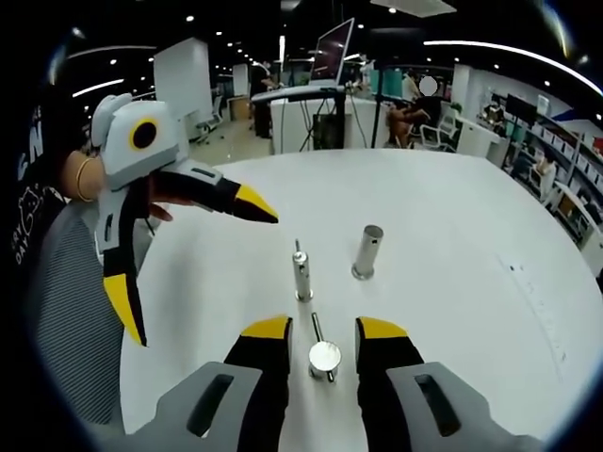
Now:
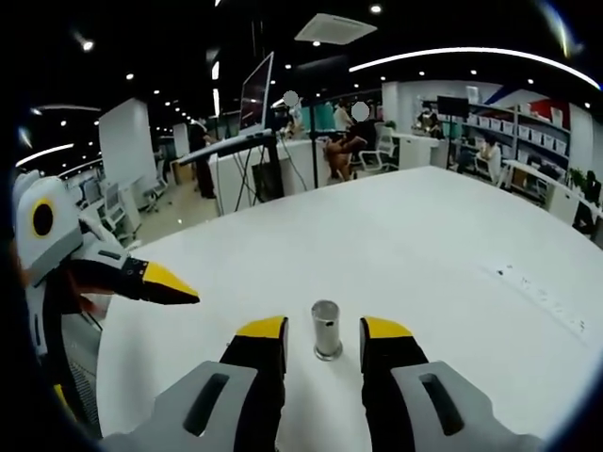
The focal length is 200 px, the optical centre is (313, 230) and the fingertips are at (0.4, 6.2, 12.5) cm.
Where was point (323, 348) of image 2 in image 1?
[360, 268]
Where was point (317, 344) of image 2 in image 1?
[356, 262]
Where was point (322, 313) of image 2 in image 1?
[370, 232]
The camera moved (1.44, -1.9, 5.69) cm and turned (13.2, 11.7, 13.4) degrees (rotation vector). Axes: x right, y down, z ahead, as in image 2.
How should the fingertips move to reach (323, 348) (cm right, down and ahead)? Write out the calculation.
Match in image 1: (360, 268)
Lens distortion: too large to triangulate
Estimated depth ≈ 14.3 cm
Right of the camera ≈ 0.8 cm
Down from the camera ≈ 9.7 cm
From the fingertips = (right, down, depth) − fingertips = (0.8, 9.7, 14.3) − (0.4, 6.2, 12.5) = (0.4, 3.5, 1.8) cm
Between the fingers? no
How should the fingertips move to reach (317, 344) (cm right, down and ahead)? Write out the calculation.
Match in image 1: (356, 262)
Lens distortion: too large to triangulate
Estimated depth ≈ 14.4 cm
Right of the camera ≈ 0.2 cm
Down from the camera ≈ 9.2 cm
From the fingertips = (right, down, depth) − fingertips = (0.2, 9.2, 14.4) − (0.4, 6.2, 12.5) = (-0.2, 3.0, 1.9) cm
Between the fingers? no
